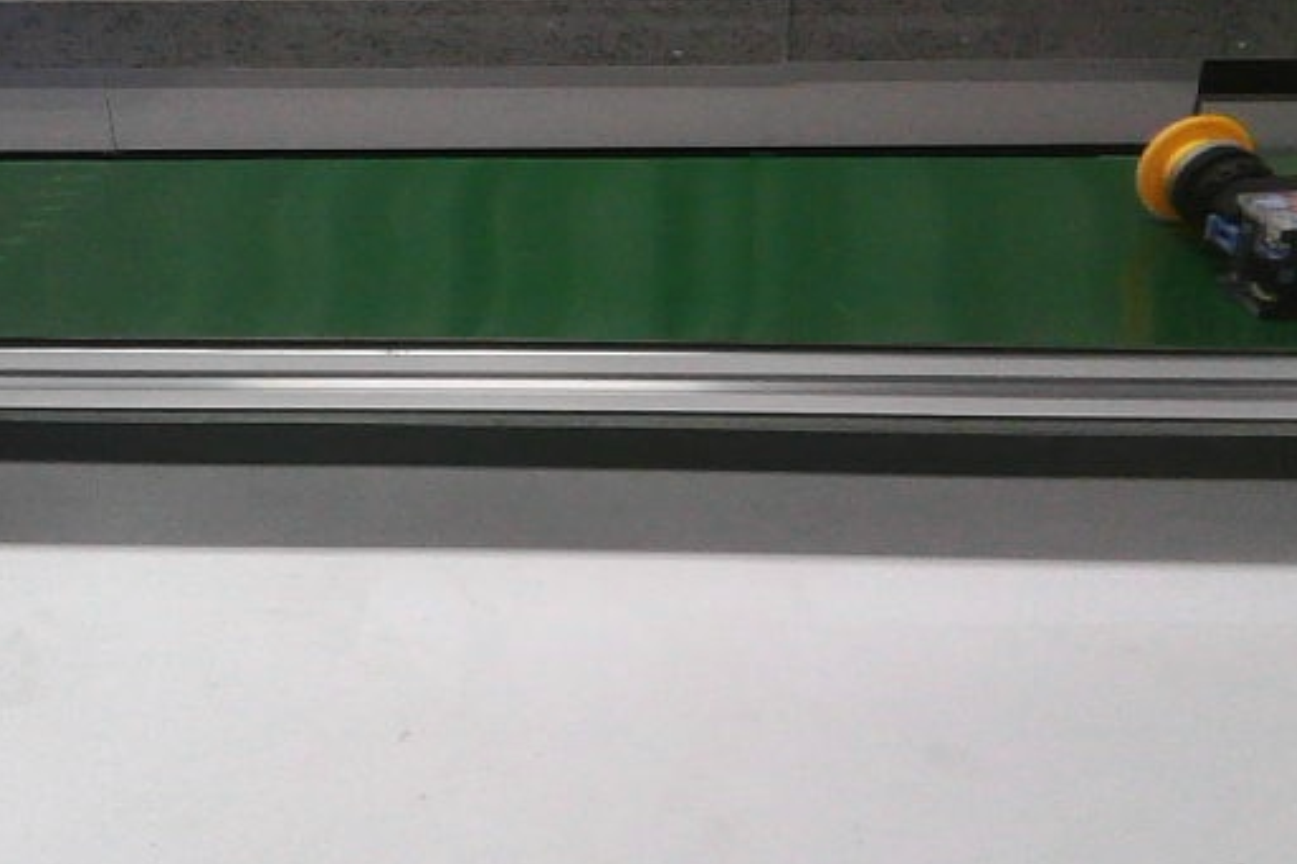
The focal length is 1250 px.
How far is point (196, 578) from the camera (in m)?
0.369
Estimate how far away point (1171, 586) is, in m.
0.357
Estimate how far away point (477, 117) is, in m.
0.694
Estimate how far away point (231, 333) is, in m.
0.362
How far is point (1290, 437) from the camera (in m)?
0.424
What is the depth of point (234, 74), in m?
0.686
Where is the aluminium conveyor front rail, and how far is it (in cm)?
(191, 383), 36.9 cm
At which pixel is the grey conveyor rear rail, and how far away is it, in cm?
(1229, 105), 67.1 cm
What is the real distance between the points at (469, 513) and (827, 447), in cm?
12.3
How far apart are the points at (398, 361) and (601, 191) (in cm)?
12.7
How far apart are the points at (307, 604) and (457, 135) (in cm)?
38.2
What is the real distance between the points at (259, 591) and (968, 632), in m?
0.202
